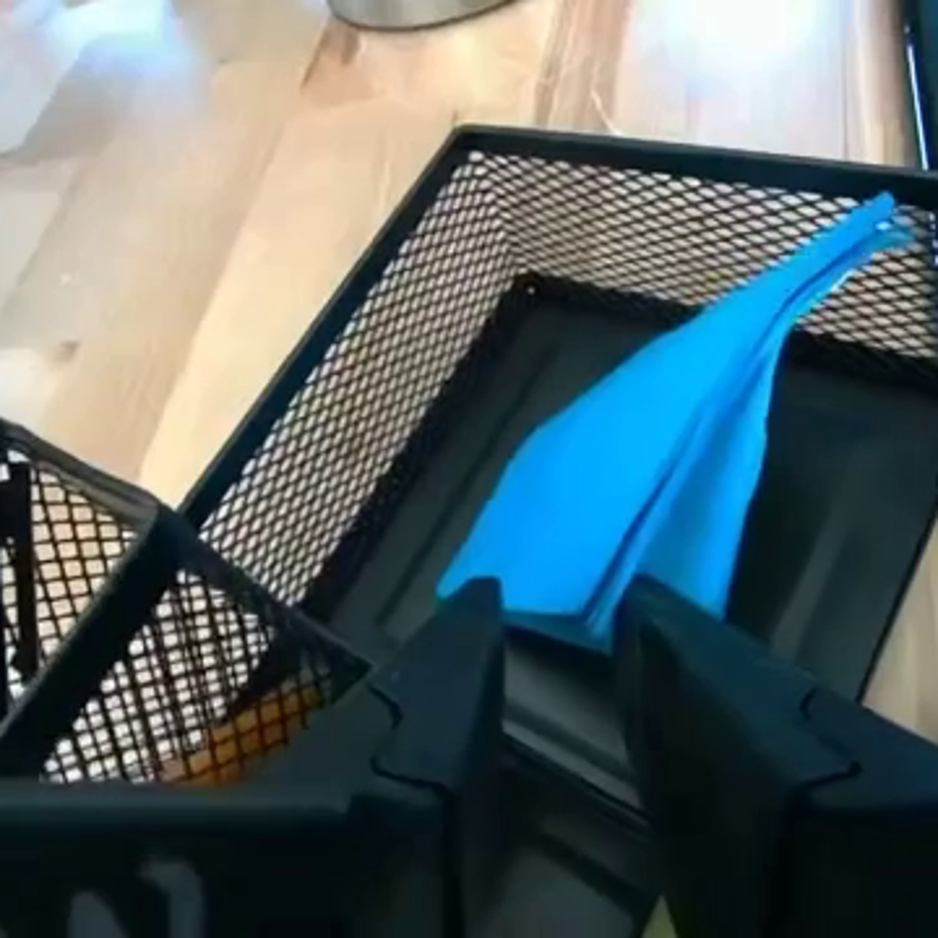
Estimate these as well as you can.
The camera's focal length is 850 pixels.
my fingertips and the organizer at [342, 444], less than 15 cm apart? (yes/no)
Yes.

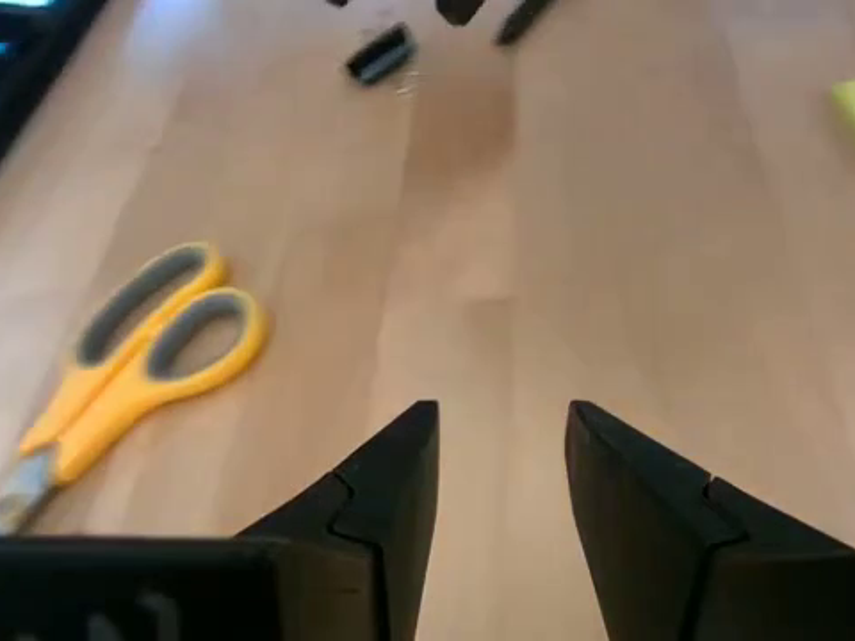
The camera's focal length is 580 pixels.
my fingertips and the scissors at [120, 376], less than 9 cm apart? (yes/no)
No.

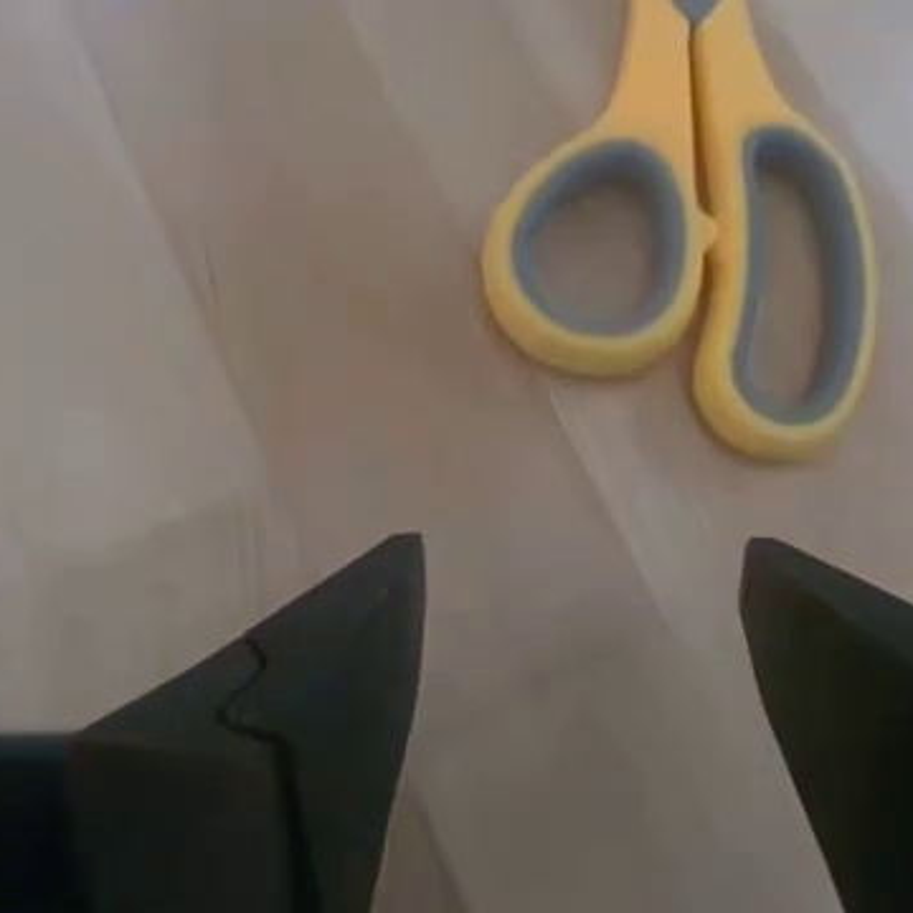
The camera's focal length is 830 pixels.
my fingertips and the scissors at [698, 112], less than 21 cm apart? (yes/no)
Yes.

